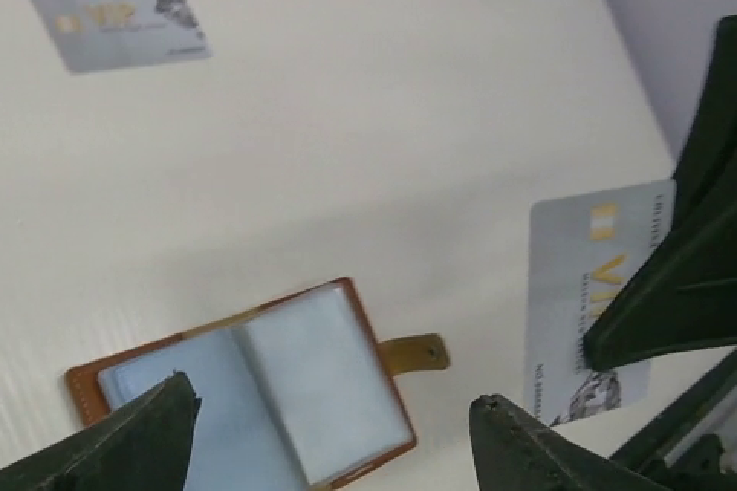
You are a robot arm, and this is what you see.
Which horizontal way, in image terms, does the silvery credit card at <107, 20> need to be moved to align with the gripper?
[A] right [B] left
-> [A] right
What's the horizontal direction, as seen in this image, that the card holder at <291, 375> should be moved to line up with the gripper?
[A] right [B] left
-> [A] right
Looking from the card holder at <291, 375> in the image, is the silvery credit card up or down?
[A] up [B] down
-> [A] up
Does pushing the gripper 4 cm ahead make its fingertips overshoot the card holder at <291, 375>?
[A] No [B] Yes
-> [A] No
